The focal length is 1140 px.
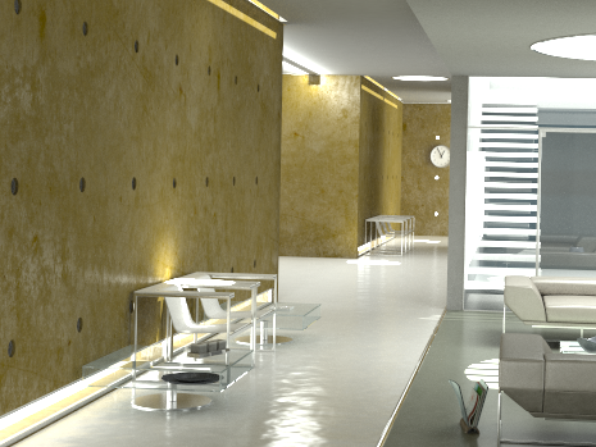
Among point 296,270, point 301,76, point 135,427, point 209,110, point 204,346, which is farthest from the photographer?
point 301,76

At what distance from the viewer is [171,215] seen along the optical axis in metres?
9.34

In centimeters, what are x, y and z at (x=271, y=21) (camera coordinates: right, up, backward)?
(-30, 228, -1281)

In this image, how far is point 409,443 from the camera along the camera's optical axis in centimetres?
662

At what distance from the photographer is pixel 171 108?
9242mm

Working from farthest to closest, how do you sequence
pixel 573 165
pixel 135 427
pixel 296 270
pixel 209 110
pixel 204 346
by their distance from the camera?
pixel 296 270 → pixel 573 165 → pixel 209 110 → pixel 204 346 → pixel 135 427

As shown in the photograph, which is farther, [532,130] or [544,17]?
[532,130]

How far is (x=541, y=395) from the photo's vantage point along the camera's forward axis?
6.15 meters

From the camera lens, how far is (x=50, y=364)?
7042 mm

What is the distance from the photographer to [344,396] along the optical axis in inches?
315

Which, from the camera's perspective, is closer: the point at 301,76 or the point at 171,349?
the point at 171,349

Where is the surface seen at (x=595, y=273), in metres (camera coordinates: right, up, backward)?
(3.36, -0.57, -12.67)

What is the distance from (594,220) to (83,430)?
746 centimetres

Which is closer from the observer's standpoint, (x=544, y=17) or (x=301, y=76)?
(x=544, y=17)

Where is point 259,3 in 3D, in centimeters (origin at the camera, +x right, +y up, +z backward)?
(-41, 237, -1222)

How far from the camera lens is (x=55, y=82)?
22.8 feet

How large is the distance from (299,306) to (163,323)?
179 cm

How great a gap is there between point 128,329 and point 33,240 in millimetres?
1835

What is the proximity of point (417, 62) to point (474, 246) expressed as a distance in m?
5.42

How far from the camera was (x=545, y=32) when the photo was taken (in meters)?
8.77

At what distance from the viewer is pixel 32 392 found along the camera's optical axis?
6.80 meters

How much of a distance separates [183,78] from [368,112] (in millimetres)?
12196

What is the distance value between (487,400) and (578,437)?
1.16 metres
